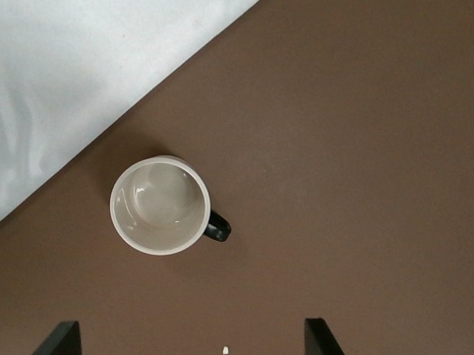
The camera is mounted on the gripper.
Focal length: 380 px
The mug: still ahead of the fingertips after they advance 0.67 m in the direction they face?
Nope
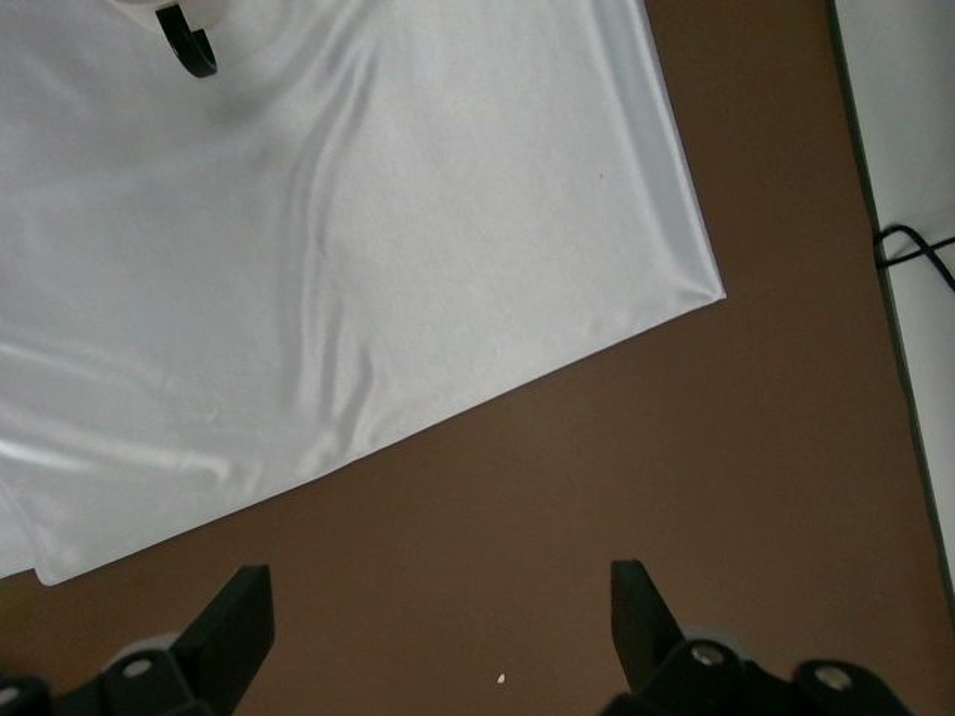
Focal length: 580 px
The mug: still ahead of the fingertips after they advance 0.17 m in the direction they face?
Yep
